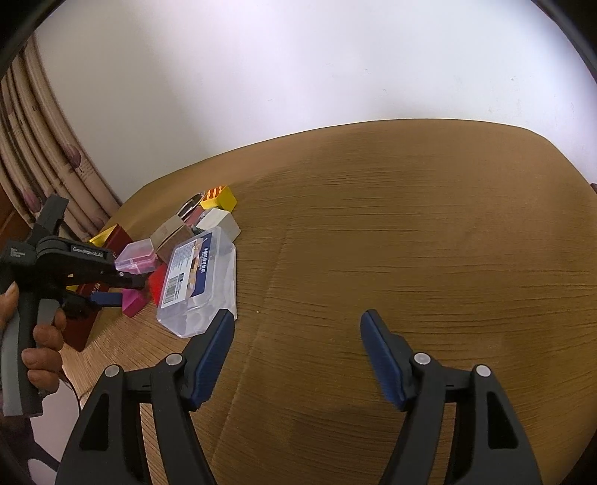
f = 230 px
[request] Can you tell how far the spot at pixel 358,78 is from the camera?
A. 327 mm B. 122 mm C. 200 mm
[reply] A
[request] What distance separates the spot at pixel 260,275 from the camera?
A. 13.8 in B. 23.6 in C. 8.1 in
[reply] C
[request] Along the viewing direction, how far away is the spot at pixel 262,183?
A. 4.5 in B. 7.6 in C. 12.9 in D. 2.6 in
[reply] C
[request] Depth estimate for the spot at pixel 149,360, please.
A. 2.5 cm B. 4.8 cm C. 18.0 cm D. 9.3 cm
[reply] C
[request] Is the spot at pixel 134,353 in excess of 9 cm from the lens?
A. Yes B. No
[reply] A
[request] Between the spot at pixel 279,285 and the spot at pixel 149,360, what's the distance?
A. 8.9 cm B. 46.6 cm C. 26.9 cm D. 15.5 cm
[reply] D
